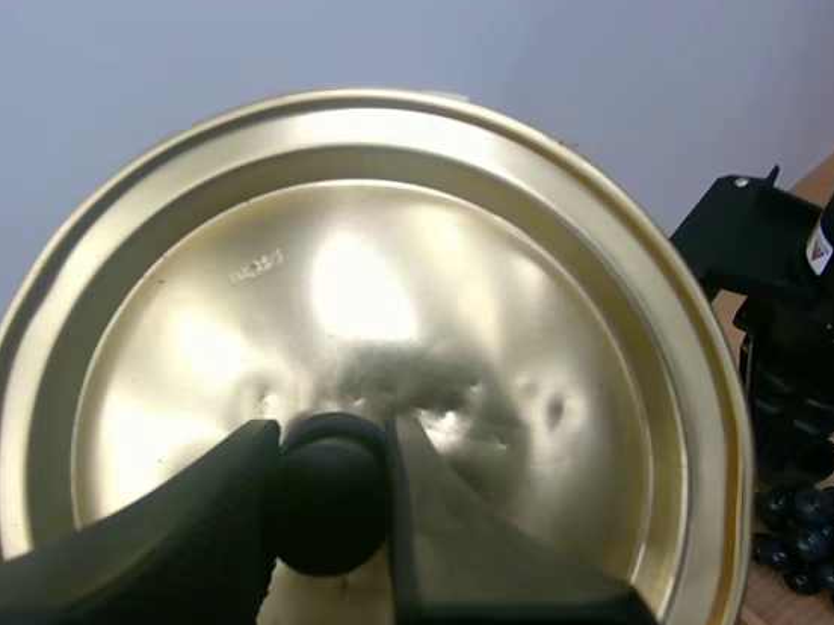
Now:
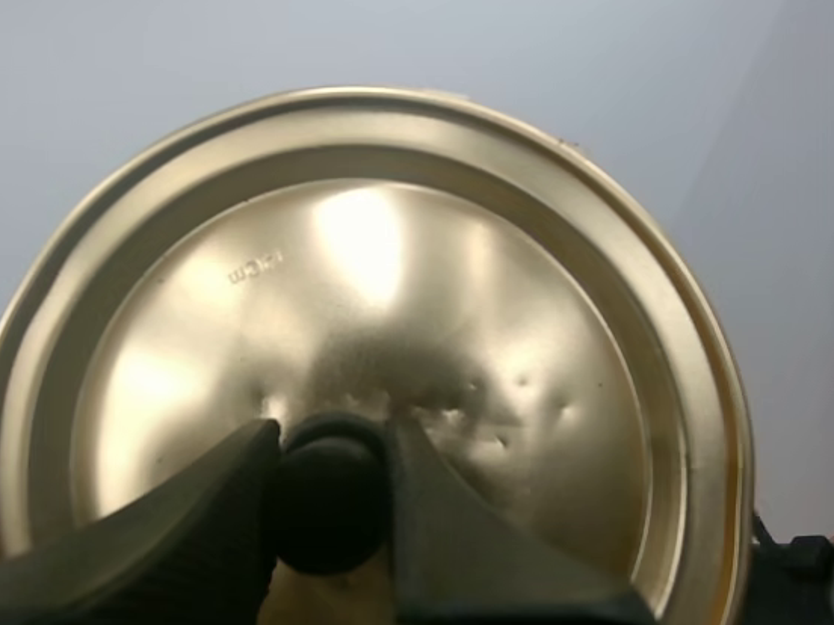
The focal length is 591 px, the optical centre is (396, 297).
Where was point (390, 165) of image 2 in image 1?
moved
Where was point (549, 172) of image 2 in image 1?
moved
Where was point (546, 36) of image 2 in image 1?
out of view
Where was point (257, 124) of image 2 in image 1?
moved
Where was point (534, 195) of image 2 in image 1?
moved
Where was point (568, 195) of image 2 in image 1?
moved
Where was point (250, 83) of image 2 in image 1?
out of view
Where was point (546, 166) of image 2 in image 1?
moved
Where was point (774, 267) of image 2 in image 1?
out of view
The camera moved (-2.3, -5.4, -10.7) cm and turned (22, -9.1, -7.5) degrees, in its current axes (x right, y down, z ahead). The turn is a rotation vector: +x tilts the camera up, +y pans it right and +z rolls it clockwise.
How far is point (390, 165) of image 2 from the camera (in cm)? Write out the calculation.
Match in image 1: it moved, so can't triangulate
Estimated depth ≈ 13.6 cm
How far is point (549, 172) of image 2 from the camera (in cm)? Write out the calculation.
Match in image 1: it moved, so can't triangulate
Estimated depth ≈ 12.9 cm
